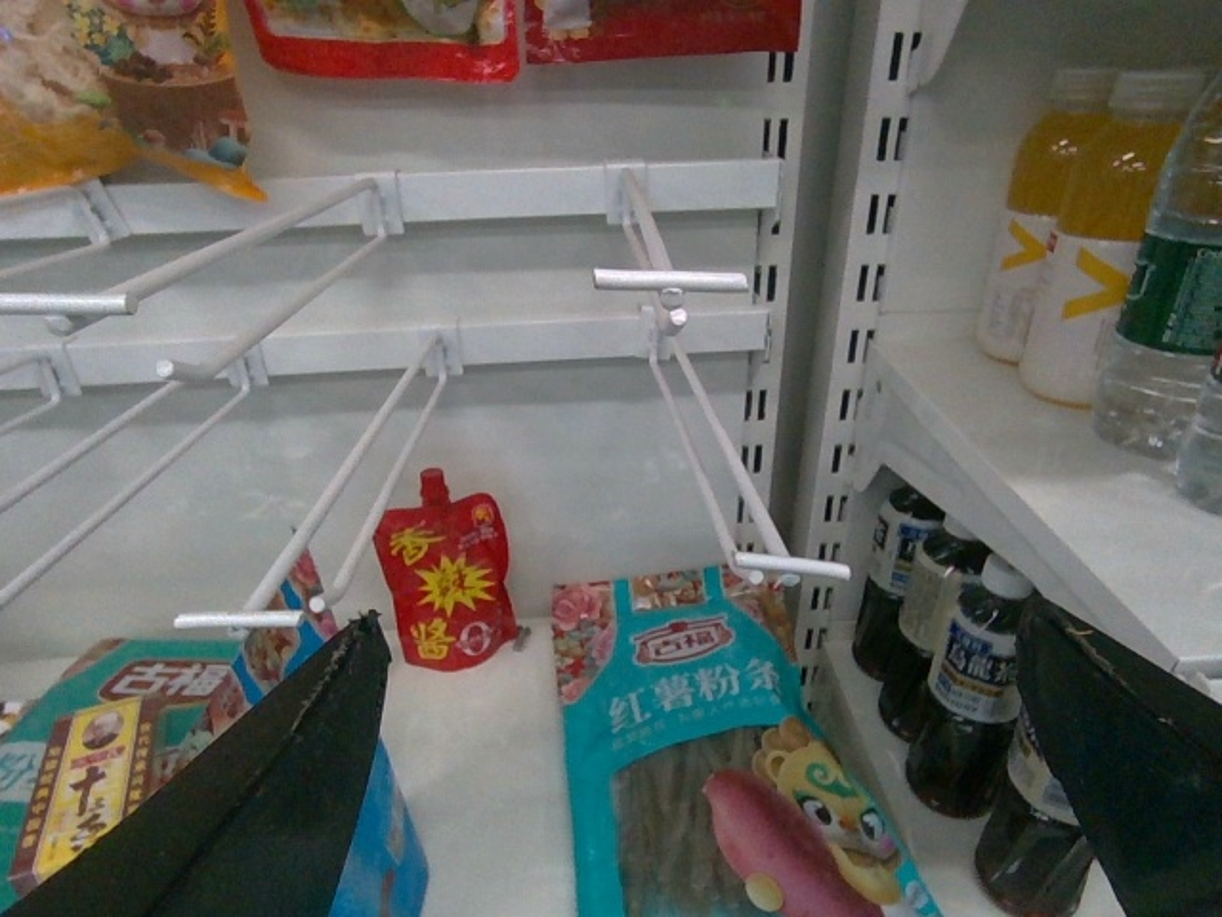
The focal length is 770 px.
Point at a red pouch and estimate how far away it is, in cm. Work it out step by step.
Pixel: (443, 553)
Edge pixels: (389, 583), (509, 552)
Apparent size = sqrt((509 - 389)^2 + (583 - 552)^2) = 124 px
Real size: about 9.3 cm
Depth = focal length * real size / apparent size = 770 * 9.3 / 124 = 57.8 cm
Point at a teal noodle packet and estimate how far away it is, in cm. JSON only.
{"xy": [718, 807], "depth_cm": 45.1}
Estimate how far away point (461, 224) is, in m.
0.499
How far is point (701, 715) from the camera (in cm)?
51.5
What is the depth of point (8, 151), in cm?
41.6
